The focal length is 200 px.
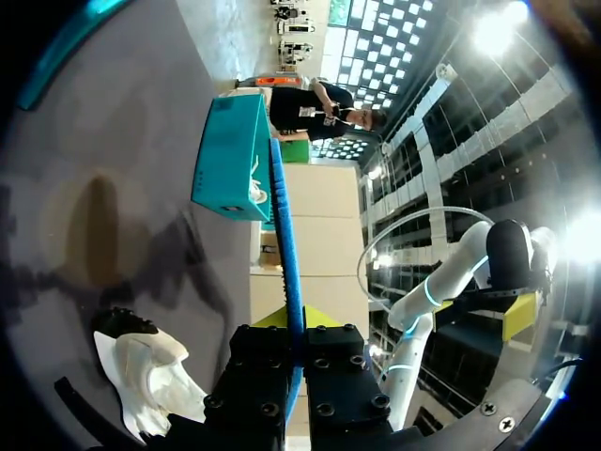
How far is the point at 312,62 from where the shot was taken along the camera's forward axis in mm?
4585

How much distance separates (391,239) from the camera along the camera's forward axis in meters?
7.40

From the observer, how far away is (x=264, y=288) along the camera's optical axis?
2229mm

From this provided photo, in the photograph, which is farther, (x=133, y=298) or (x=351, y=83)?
(x=351, y=83)

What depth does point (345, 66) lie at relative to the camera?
15.813ft

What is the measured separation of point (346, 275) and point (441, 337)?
5029 mm

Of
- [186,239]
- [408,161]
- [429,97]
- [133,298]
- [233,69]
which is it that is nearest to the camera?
[133,298]

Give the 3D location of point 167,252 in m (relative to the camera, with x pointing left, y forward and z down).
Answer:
(0.246, 0.314, 0.042)

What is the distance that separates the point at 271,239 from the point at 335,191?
1406mm

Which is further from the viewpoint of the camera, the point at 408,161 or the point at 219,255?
the point at 408,161

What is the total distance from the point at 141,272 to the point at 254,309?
2.10 meters

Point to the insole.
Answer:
(286, 236)

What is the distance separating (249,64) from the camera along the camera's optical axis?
284.9cm

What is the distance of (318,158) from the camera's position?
8186 mm

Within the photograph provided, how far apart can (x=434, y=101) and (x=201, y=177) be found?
771.9 centimetres

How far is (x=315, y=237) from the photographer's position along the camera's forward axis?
8.226 ft

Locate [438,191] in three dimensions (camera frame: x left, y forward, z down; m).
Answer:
(-4.456, 5.134, -1.244)

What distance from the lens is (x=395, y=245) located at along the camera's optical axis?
23.485 feet
